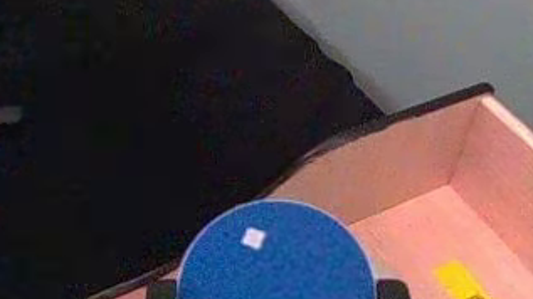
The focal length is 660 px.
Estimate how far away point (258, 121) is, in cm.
44.9
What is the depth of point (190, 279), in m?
0.156
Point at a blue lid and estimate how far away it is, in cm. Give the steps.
Position in the image: (278, 298)
Endpoints: (179, 295), (374, 295)
Apparent size = 374 − 179 = 195 px
Real size ≈ 4.5 cm
Depth = focal length × real size / apparent size = 660 × 4.5 / 195 = 15.2 cm
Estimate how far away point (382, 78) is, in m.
0.465
